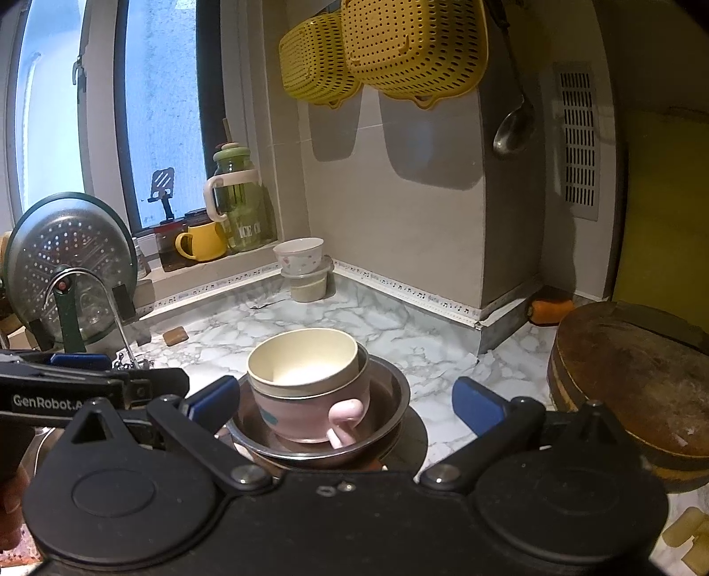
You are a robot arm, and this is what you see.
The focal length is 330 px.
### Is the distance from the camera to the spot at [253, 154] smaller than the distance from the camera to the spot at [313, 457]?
no

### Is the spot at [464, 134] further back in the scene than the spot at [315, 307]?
no

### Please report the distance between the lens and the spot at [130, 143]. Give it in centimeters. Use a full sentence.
The distance between the lens and the spot at [130, 143] is 56.5 centimeters.

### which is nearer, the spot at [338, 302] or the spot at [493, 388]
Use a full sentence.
From the camera's viewpoint, the closer of the spot at [338, 302] and the spot at [493, 388] is the spot at [493, 388].

